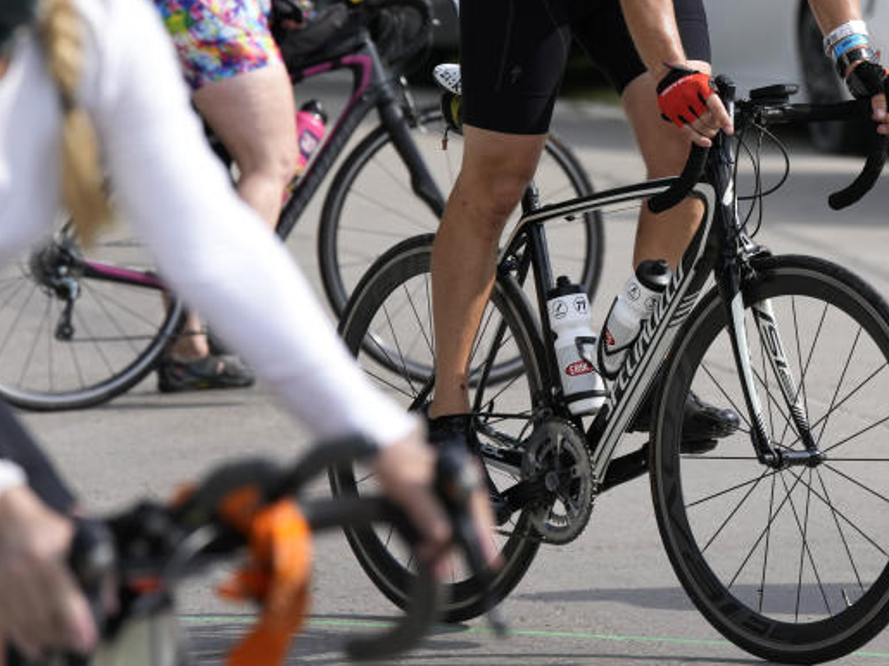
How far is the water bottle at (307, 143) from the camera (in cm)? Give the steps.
Edge pixels: (303, 104), (297, 184)
Real span ≈ 23.5 cm
Apparent span = sqrt((303 - 297)^2 + (184 - 104)^2) = 80 px
Focal length ≈ 4730 px
Distance from the camera = focal length * real span / apparent span = 4730 * 23.5 / 80 = 1389.4 cm
